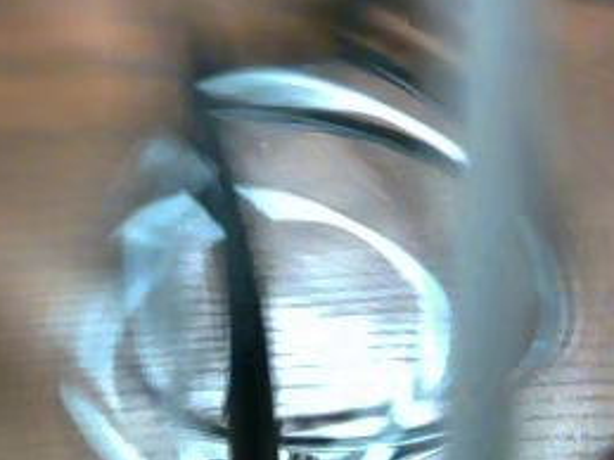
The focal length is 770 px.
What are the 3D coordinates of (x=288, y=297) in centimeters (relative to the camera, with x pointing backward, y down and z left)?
(-22.0, 1.9, 0.6)

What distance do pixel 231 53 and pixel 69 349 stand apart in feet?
0.342

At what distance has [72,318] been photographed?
23.2 centimetres

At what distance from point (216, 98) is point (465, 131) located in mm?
66

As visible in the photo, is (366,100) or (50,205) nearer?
(366,100)

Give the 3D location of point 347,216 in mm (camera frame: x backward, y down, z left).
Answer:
(-212, -3, -11)

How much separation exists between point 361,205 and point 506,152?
0.039 metres

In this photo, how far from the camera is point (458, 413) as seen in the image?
0.726 ft

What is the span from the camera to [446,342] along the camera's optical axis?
0.217 meters

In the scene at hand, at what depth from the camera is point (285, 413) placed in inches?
9.03

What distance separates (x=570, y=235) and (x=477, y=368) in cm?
4.4

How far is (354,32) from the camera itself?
20.0 cm

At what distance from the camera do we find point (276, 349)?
225mm

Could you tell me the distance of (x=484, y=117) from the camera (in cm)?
20.1

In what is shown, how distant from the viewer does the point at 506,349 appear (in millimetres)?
215

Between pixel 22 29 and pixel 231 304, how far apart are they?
0.320 ft

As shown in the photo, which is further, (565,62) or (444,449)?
(444,449)

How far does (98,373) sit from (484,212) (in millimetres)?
125

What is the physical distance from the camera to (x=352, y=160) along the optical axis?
0.682ft

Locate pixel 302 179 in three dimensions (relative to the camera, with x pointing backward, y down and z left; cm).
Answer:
(-21.1, -1.4, 0.2)

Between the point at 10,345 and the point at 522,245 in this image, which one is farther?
the point at 10,345
